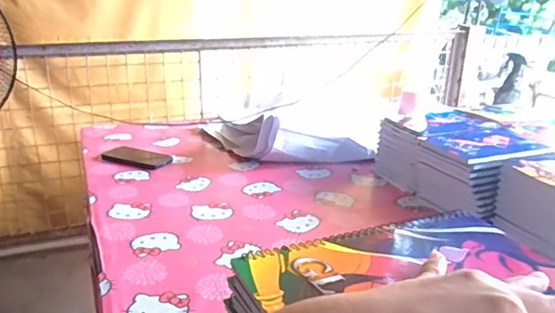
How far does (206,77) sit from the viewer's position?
163.8 cm

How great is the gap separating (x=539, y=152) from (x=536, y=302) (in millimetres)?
790

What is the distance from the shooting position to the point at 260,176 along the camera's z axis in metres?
1.139

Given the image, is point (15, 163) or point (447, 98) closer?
point (15, 163)

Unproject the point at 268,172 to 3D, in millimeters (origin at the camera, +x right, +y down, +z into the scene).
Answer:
(-21, 37, 1159)

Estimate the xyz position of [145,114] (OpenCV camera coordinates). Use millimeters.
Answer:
(-422, -133, 1600)

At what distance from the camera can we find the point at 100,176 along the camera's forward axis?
1.092 metres

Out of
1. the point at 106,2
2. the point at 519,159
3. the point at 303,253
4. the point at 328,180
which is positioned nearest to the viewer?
the point at 303,253

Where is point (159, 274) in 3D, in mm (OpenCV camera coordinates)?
(-176, 176, 737)

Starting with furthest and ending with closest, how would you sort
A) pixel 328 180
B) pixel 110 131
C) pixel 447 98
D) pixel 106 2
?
pixel 447 98 > pixel 106 2 > pixel 110 131 > pixel 328 180

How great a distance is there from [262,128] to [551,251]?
62.6 cm

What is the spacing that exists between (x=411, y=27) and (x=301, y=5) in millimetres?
546

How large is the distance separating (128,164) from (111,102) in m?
0.466

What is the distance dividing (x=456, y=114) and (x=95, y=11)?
115.8 centimetres

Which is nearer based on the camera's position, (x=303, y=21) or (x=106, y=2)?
(x=106, y=2)

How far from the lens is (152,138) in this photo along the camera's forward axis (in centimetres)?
139.6

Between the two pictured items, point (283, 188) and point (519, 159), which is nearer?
point (519, 159)

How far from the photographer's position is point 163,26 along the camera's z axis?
1812mm

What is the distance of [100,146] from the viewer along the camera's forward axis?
1.335 meters

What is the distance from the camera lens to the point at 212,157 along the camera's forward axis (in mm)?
1263

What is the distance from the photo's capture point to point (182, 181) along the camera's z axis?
1084mm

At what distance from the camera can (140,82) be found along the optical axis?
1567mm

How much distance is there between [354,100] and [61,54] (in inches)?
34.44
